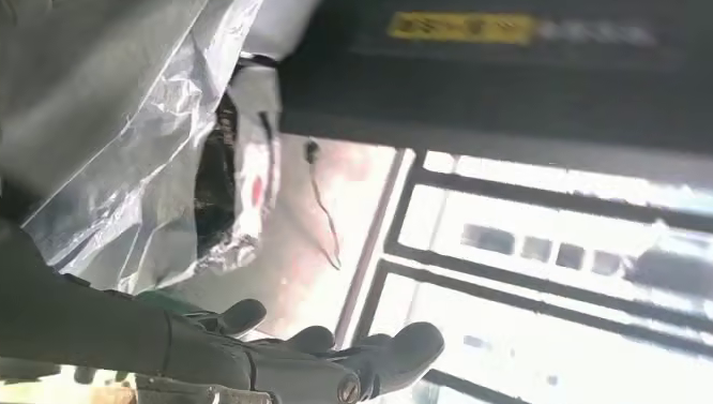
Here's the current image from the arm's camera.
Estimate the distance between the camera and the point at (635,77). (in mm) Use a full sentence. In camera coordinates, the point at (635,77) has a depth of 271 millimeters.
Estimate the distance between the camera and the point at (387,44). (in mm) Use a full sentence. In camera coordinates, the point at (387,44) has a depth of 323 millimeters.
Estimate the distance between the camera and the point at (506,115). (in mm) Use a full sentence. In camera coordinates, the point at (506,115) has a depth of 283 millimeters.
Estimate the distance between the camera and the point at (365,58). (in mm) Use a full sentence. In camera coordinates, the point at (365,58) has a depth of 323 millimeters.
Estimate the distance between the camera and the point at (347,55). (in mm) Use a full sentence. In camera coordinates, the point at (347,55) has a depth of 329 millimeters.
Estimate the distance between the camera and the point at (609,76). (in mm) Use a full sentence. In camera coordinates, the point at (609,76) has a depth of 275 millimeters.
